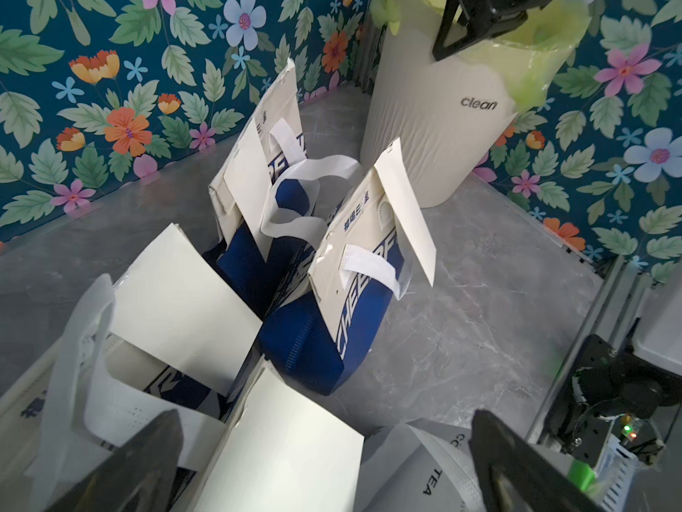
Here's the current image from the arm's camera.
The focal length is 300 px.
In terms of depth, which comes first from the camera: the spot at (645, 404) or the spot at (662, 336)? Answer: spot at (662, 336)
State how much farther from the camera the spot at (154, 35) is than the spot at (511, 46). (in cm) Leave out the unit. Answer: 6.8
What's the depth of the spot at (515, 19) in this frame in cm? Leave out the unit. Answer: 33.3
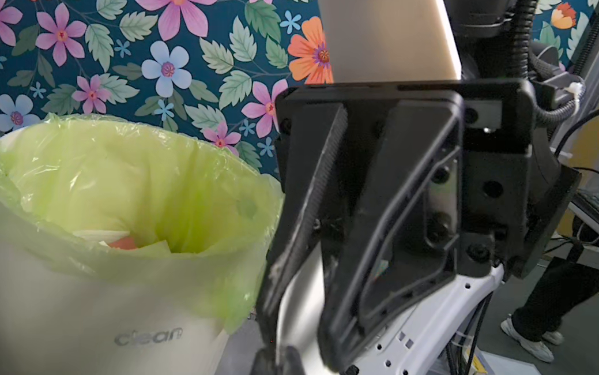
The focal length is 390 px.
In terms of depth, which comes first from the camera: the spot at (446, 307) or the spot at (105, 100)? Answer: spot at (446, 307)
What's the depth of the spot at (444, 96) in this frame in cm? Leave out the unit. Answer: 14.2
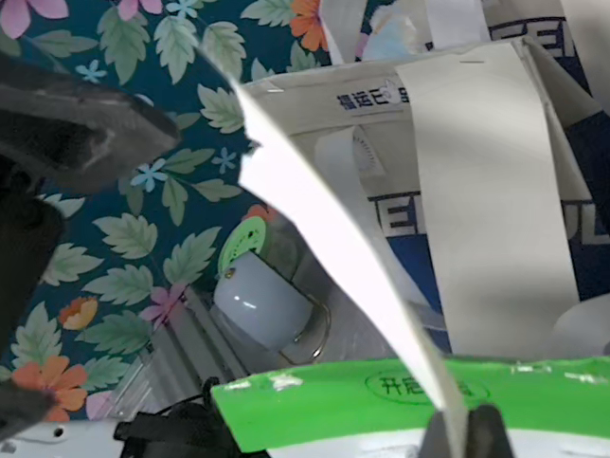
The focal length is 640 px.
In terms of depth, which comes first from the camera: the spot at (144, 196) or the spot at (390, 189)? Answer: spot at (390, 189)
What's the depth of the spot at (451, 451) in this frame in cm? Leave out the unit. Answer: 8.8
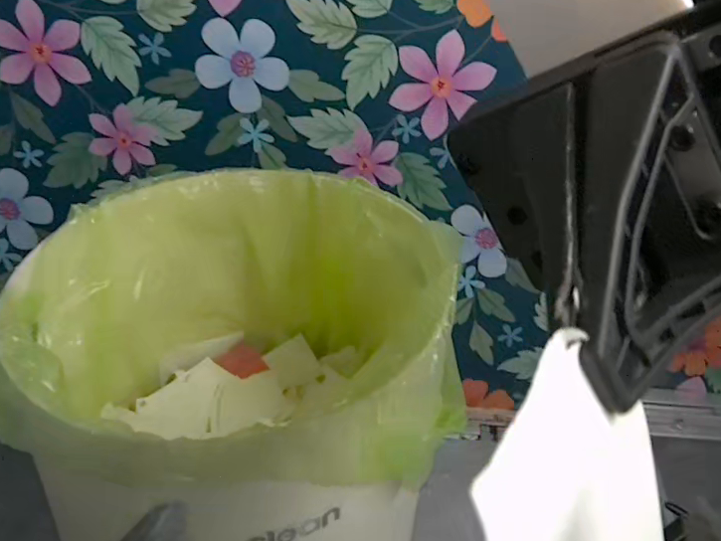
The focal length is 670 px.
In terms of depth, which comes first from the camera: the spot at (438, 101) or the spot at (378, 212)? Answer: spot at (378, 212)
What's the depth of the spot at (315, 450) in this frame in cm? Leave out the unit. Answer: 34.3
